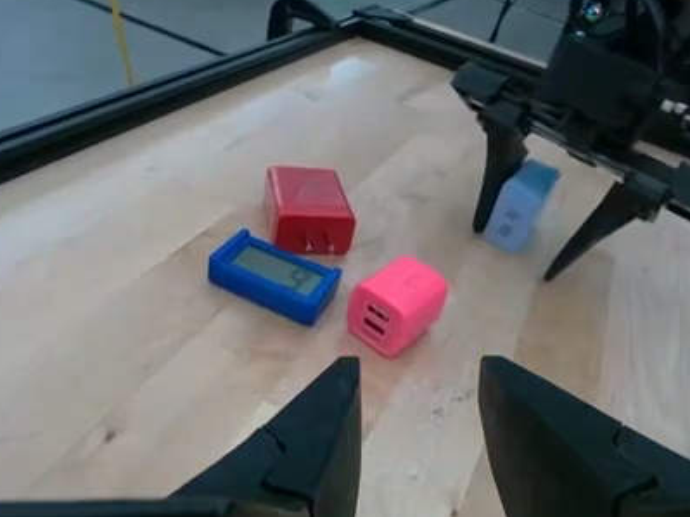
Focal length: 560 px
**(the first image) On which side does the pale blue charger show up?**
right

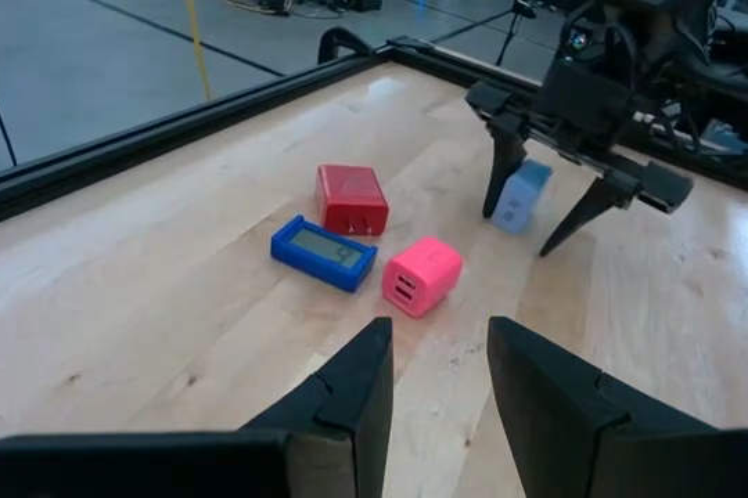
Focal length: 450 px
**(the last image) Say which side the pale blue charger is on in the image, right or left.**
right

